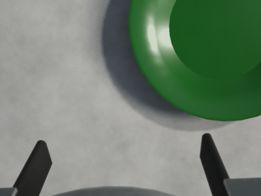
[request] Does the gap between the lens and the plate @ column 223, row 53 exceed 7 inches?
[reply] yes
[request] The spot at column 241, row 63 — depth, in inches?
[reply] 10
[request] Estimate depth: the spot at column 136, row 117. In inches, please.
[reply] 10
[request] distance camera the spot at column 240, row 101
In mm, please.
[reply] 242
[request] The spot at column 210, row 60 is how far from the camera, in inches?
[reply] 10
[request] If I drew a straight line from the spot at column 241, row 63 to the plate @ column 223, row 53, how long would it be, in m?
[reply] 0.02
